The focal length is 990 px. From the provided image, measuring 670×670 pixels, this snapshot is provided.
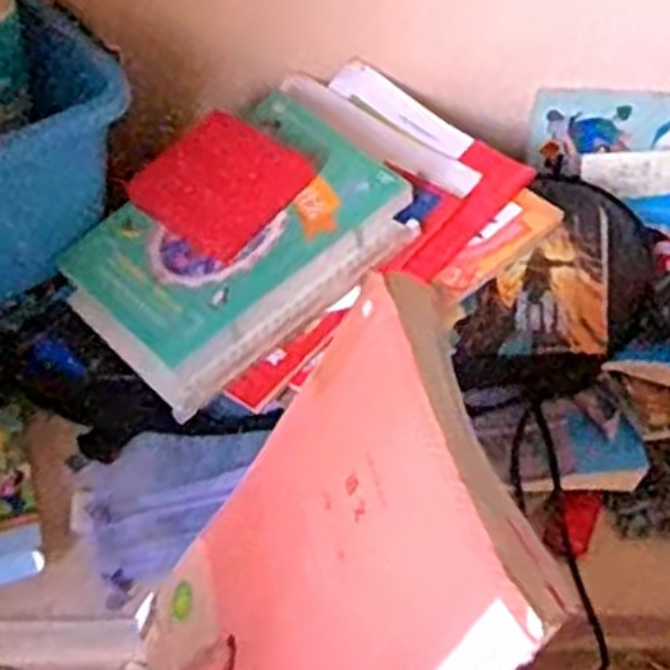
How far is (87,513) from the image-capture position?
0.71 metres

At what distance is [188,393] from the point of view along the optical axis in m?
0.65

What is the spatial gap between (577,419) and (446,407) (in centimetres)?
34.9

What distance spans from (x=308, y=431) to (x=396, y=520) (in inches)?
3.51

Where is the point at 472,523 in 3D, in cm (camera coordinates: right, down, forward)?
(4.6, 6.2, 32.3)

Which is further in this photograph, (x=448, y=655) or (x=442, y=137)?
(x=442, y=137)

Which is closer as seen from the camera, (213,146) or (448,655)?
(448,655)

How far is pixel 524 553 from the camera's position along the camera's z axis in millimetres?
316

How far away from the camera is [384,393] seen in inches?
15.34

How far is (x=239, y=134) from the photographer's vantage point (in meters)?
0.75

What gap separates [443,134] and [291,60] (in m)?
0.14

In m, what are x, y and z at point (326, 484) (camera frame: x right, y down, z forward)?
(-0.003, 0.062, 0.410)

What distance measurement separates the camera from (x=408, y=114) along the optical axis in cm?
78.3

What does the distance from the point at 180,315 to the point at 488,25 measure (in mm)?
337

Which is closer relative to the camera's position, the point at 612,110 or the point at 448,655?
the point at 448,655

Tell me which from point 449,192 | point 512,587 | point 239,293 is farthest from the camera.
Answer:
point 449,192

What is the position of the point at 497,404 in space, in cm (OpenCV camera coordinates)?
(11.4, 4.8, 68.5)

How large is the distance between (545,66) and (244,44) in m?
0.24

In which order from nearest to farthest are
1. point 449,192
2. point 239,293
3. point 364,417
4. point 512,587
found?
point 512,587, point 364,417, point 239,293, point 449,192

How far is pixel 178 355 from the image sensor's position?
2.159 feet

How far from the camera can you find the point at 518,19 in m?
0.77

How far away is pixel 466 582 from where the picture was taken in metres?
0.32

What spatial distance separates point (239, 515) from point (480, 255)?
30.7 centimetres
